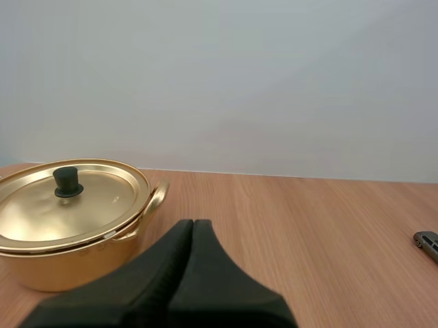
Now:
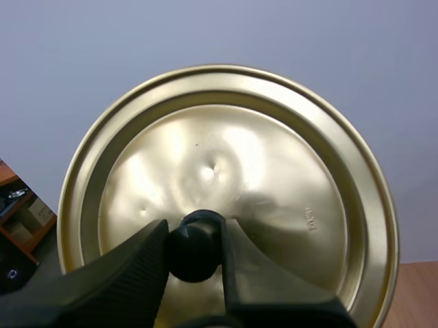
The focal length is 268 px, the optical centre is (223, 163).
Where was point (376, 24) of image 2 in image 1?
out of view
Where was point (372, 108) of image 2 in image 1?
out of view
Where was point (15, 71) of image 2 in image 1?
out of view
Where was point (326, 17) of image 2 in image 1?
out of view
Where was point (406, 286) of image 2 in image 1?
[264, 186]
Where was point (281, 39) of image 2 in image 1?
out of view
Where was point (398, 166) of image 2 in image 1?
[276, 45]
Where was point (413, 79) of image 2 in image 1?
out of view
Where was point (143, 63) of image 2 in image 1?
out of view
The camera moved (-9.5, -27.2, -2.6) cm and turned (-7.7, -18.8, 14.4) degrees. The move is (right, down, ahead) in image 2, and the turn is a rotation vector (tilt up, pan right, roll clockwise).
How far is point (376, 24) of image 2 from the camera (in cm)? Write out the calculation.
Match in image 1: out of view, so can't triangulate
Depth: about 27.4 cm
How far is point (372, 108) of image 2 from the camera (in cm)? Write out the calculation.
Match in image 1: out of view, so can't triangulate
Depth: about 32.6 cm
